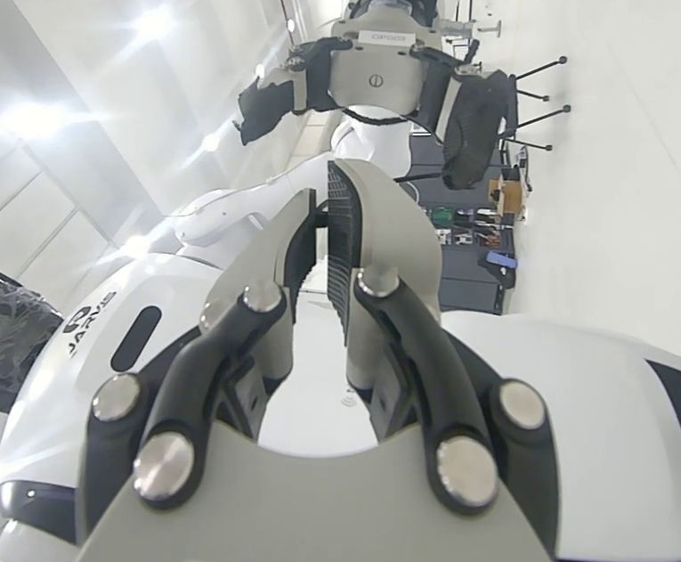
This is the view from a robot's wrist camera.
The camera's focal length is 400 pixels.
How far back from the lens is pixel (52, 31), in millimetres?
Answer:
Around 3455 mm
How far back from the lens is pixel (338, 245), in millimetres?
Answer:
Around 115 mm
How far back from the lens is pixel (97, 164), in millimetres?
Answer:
Around 4360 mm
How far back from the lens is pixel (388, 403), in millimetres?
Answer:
Around 90 mm
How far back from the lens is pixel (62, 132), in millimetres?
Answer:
Around 3890 mm
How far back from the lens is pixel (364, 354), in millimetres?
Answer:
Around 95 mm
